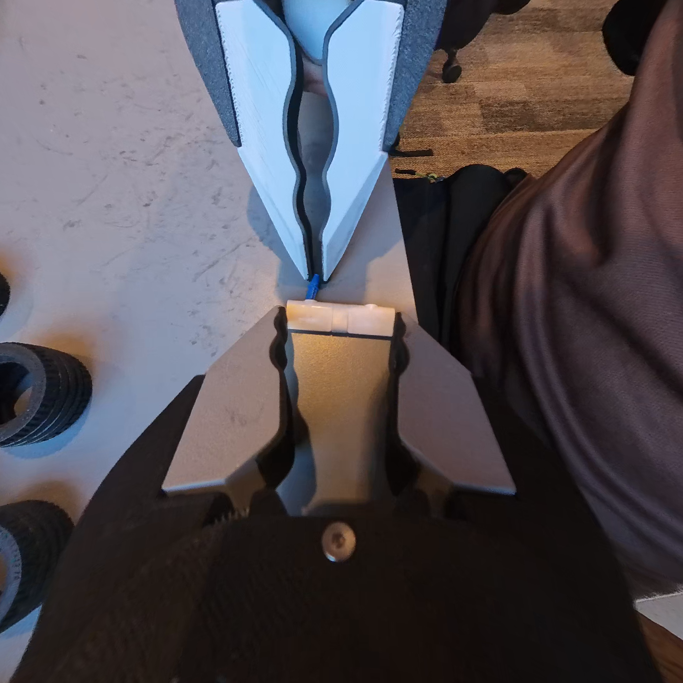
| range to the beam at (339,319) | 14.7 cm |
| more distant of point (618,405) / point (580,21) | point (580,21) |
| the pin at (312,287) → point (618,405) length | 16.8 cm |
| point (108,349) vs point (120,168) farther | point (120,168) |
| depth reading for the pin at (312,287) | 15.3 cm |
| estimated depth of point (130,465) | 6.6 cm |
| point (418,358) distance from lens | 9.9 cm |
